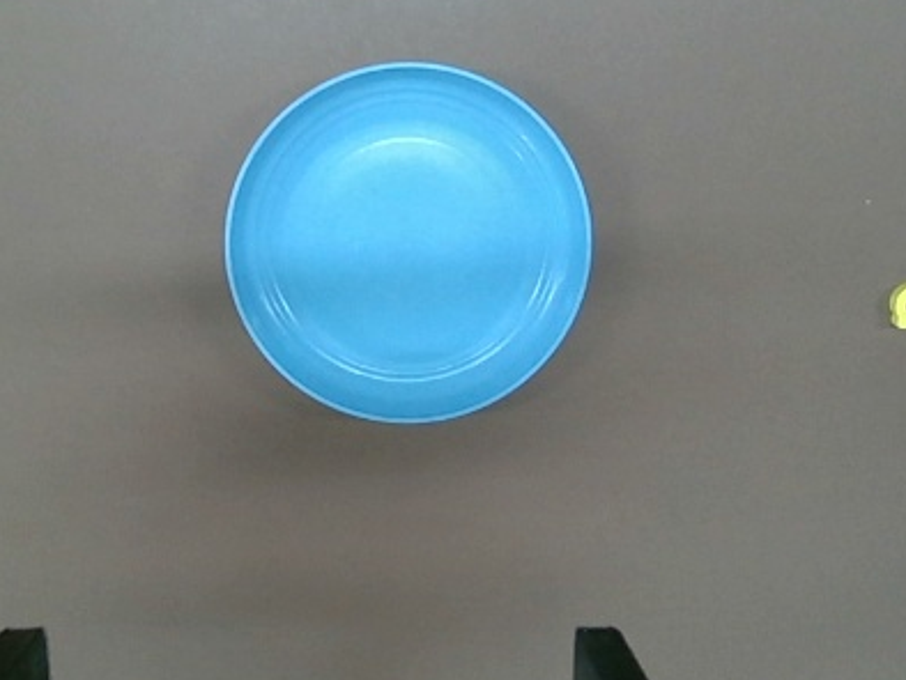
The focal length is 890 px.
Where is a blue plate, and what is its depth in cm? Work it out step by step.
Position in the image: (412, 233)
Endpoints: (226, 242), (589, 242)
Size in the image = 589 − 226 = 363 px
Actual size ≈ 19.5 cm
Distance from the camera = focal length × actual size ÷ size in the image = 890 × 19.5 ÷ 363 = 47.8 cm
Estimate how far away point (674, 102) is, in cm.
48.4
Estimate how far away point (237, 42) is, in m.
0.48
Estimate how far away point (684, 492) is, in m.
0.54
